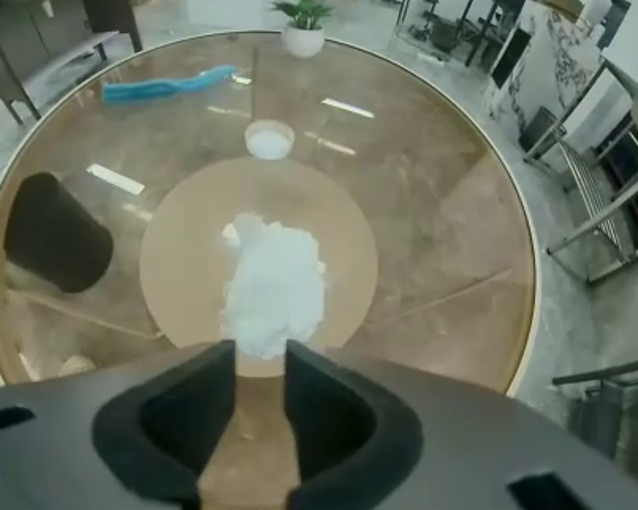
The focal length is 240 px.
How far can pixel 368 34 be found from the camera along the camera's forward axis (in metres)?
1.545

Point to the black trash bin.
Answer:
(57, 232)

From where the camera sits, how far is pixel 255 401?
0.469 meters

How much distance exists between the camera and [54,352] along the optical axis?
0.347m

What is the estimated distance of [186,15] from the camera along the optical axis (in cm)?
129.4

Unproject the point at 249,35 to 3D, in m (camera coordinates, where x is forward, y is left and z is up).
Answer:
(0.280, 0.093, 0.353)

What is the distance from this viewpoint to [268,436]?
44.6cm

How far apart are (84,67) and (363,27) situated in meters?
2.276

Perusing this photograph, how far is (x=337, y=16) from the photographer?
1694 mm

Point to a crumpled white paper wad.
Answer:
(273, 277)

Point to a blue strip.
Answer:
(167, 84)

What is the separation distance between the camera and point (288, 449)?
443mm

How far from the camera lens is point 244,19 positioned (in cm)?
115.9

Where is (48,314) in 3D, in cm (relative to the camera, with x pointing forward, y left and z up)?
(36.5, 67.3, -18.4)

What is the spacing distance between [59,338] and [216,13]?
2.149 meters
